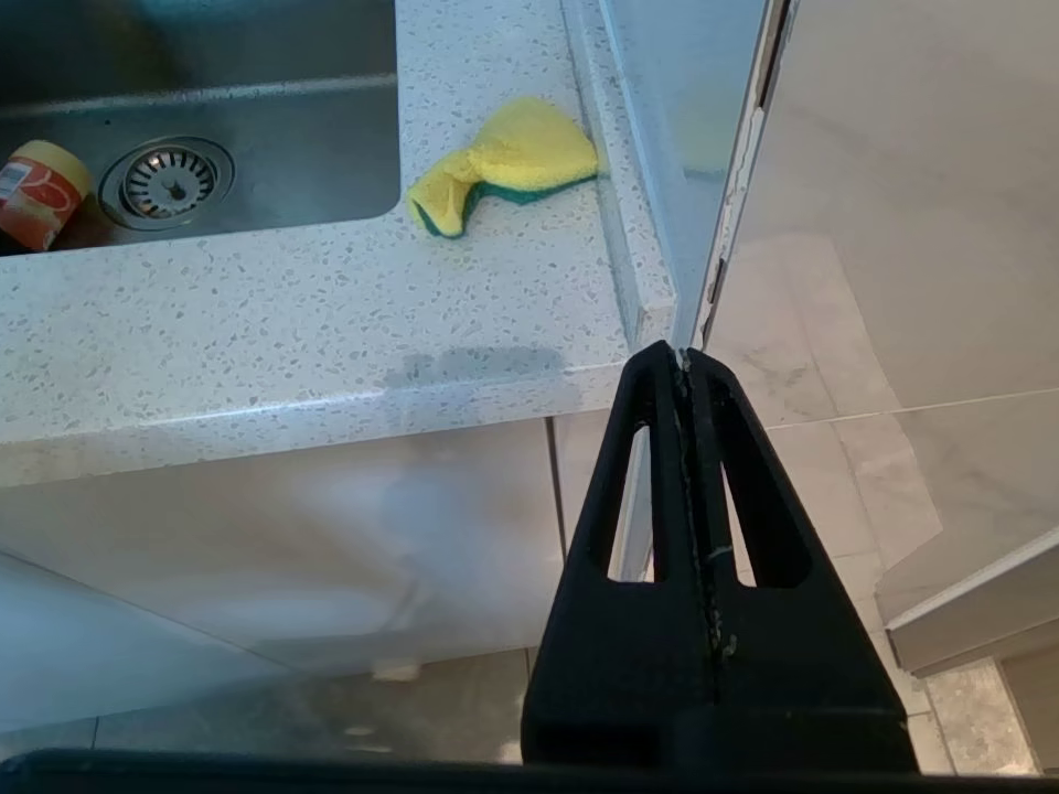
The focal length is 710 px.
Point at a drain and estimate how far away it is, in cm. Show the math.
Position in the image: (169, 180)
Edges: (113, 219), (217, 145)
Span in pixels = √((217 - 113)² + (219 - 145)²) = 128 px
Actual span ≈ 11.5 cm
Distance from the camera = focal length × actual span / span in pixels = 710 × 11.5 / 128 = 63.8 cm
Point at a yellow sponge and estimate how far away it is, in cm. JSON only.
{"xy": [532, 156], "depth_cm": 35.4}
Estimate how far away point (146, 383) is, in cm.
30.6
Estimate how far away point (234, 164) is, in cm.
66.1
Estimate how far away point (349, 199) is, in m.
0.647
